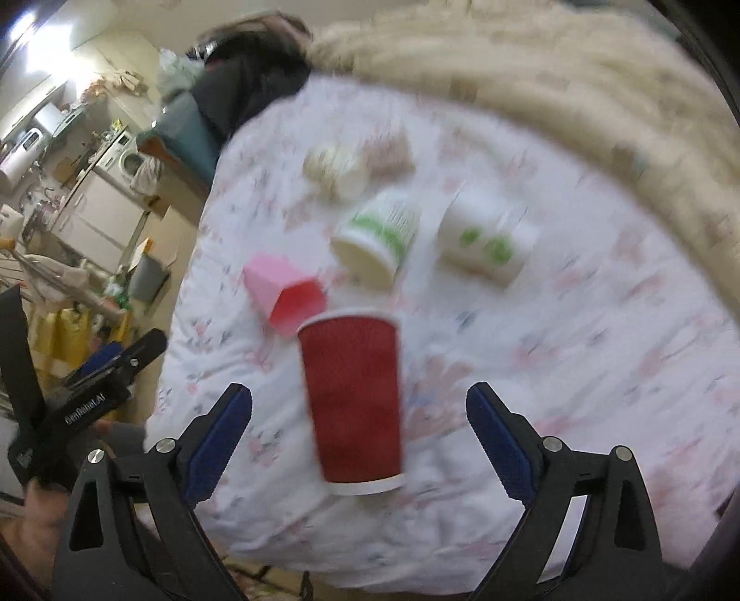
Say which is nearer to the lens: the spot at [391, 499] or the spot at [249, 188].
spot at [391, 499]
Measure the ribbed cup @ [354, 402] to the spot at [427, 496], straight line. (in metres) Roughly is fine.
0.10
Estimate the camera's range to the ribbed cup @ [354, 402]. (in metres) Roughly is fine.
0.18
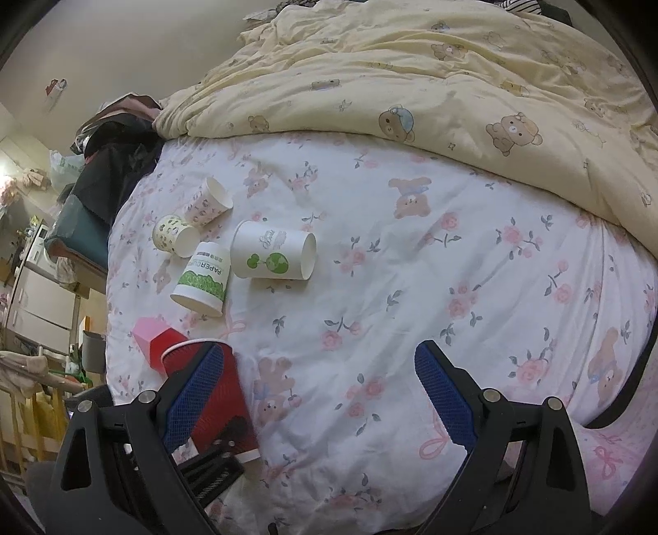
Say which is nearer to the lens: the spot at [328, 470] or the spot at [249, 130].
spot at [328, 470]
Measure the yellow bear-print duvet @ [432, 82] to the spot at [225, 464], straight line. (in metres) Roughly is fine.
0.49
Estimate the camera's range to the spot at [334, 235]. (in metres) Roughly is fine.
0.29
